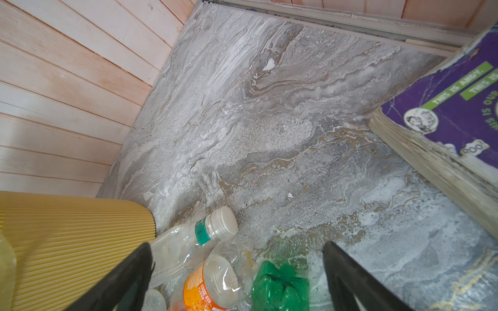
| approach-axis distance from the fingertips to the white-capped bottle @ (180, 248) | 9.9 centimetres |
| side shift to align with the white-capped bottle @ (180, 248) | Left 8.3 centimetres |
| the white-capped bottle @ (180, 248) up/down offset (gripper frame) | Down 13.3 centimetres |
